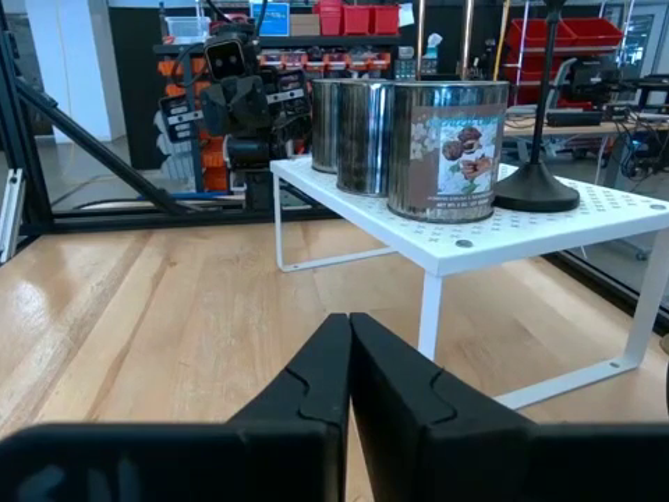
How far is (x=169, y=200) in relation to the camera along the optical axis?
2.376ft

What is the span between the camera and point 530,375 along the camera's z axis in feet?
1.25

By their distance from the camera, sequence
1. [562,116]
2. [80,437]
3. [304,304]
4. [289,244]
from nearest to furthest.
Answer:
[80,437] < [304,304] < [289,244] < [562,116]

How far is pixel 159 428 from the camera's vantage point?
1.34 inches

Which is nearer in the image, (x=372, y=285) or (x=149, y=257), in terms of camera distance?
(x=372, y=285)

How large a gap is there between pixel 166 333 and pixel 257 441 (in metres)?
0.43

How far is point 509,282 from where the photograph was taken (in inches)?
21.42

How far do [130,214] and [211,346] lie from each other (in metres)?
0.43

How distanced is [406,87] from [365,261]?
12.77 inches

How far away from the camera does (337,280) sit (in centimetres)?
54.3

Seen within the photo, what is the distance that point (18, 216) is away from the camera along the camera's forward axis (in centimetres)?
64.0

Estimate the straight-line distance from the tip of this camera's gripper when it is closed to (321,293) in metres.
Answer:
0.40

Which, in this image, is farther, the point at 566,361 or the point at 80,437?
the point at 566,361

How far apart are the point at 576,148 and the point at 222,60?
4149 millimetres

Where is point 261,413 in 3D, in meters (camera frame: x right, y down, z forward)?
(-0.010, 0.022, 0.059)

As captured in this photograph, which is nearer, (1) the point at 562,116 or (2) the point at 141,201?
(2) the point at 141,201

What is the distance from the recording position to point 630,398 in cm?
35.4

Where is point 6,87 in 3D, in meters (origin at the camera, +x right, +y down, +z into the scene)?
(-0.469, -0.234, 0.612)

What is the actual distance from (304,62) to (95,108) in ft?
10.55

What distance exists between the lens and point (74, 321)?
450 mm

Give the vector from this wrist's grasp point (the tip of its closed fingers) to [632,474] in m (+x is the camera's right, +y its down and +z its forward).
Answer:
(0.021, -0.002, -0.072)

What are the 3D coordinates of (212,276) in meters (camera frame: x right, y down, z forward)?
(-0.153, 0.032, 0.556)

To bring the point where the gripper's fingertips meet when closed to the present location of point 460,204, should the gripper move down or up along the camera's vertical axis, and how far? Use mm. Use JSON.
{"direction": "up", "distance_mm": 50}

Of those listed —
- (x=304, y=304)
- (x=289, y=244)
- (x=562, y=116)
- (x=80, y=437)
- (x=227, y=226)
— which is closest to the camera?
(x=80, y=437)

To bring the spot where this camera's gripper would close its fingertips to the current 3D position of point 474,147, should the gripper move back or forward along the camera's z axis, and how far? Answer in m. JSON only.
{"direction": "forward", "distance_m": 0.183}

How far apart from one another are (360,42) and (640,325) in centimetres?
215.0

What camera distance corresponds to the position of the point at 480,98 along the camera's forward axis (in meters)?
0.28
